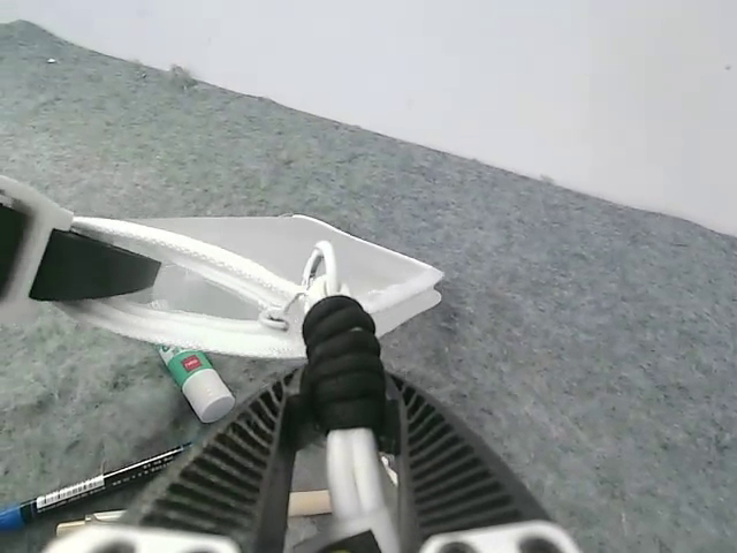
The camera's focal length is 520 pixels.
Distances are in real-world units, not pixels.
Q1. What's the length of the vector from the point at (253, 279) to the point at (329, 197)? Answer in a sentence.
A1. My estimate is 12.5 inches.

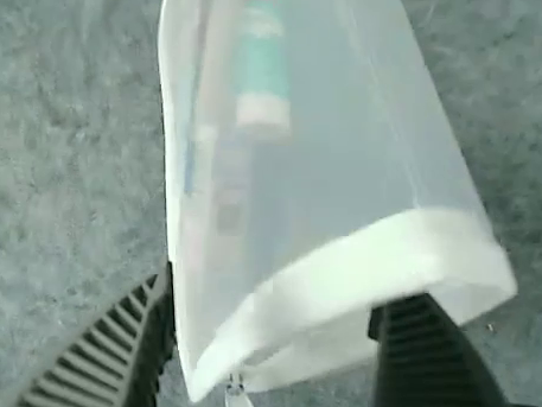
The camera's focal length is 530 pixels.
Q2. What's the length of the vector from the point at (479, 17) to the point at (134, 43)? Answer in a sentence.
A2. My estimate is 7.6 inches.

